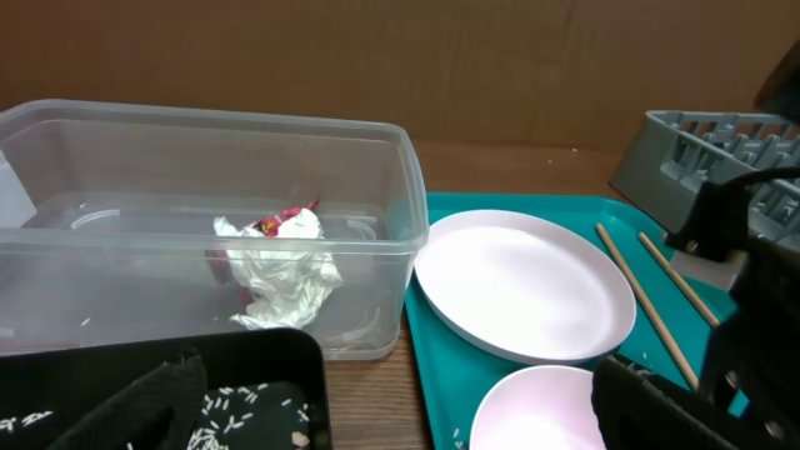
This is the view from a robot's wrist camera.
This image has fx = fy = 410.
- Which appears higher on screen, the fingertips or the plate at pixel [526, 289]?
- The plate at pixel [526, 289].
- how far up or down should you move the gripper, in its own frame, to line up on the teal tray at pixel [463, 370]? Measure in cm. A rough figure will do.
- Down: 14cm.
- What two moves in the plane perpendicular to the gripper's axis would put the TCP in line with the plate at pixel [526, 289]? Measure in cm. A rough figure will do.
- Right: 11cm, down: 13cm.
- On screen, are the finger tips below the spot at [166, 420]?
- No.
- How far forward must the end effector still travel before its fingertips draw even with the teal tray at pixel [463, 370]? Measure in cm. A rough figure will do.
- 14cm.
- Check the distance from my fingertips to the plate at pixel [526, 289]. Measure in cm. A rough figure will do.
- 28cm.
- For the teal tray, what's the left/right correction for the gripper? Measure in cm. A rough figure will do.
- Right: 4cm.
